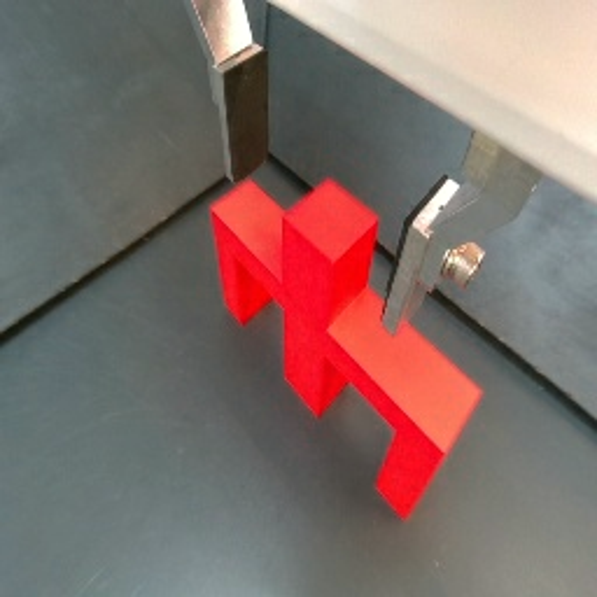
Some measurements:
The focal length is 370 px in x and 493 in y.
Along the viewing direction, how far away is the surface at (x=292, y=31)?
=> About 33.1 centimetres.
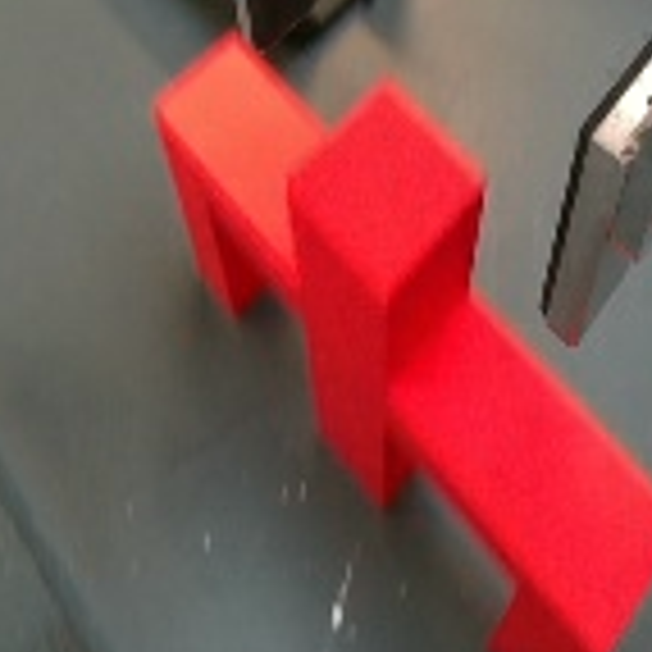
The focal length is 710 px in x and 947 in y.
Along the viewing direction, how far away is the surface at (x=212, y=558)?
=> About 22.3 centimetres.
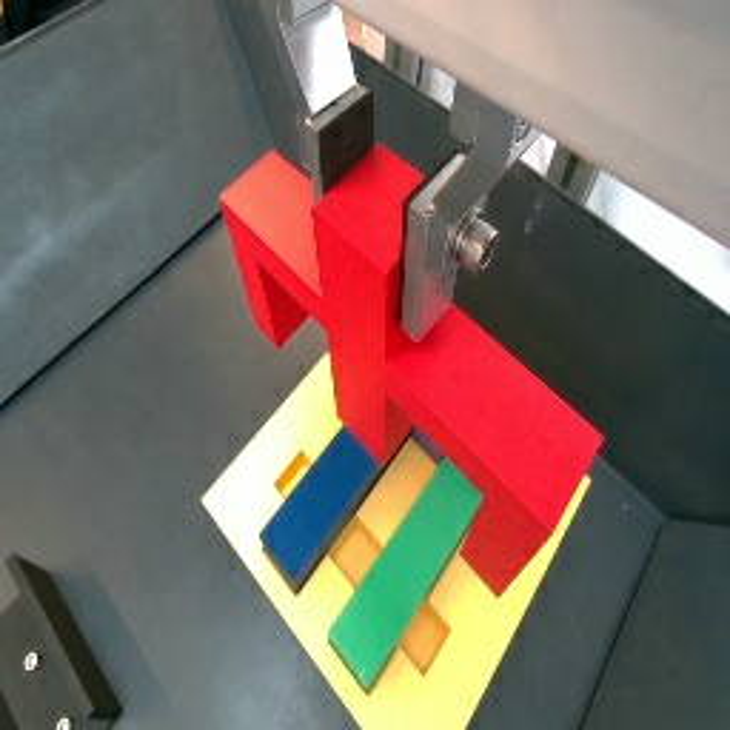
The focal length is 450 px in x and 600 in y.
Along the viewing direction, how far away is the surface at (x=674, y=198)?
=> About 6.3 centimetres.
